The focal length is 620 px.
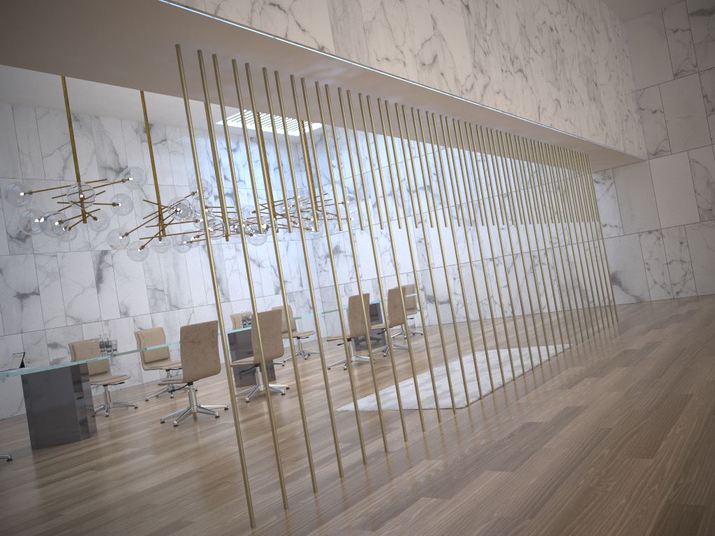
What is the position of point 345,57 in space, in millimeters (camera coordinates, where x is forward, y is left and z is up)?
(3839, 76, 1305)

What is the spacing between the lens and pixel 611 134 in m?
9.07

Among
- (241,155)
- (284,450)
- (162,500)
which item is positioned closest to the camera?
(162,500)

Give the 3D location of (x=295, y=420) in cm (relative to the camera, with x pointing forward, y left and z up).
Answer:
(558, 56, -137)

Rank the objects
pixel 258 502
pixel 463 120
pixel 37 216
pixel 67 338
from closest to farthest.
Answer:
pixel 258 502 → pixel 463 120 → pixel 37 216 → pixel 67 338

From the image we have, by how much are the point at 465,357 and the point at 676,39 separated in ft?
23.4

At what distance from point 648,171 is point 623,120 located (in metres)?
1.59

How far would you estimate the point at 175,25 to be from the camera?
304cm

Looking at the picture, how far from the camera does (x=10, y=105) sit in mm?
10178

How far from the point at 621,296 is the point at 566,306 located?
3.40ft

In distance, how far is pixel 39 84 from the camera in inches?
378

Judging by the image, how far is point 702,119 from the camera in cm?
1047

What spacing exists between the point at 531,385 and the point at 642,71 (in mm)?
7977

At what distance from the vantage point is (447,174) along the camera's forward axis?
13.4 meters

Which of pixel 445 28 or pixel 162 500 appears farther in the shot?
pixel 445 28

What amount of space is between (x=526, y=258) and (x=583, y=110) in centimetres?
480

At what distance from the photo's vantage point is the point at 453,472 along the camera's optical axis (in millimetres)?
3404

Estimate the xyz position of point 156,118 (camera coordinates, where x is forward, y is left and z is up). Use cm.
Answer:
(1208, 393, 292)

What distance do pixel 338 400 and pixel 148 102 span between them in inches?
292

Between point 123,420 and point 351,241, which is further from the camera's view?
point 123,420

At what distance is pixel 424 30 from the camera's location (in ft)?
15.6

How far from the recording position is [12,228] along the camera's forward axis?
9.91 metres

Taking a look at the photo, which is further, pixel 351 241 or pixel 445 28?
pixel 445 28
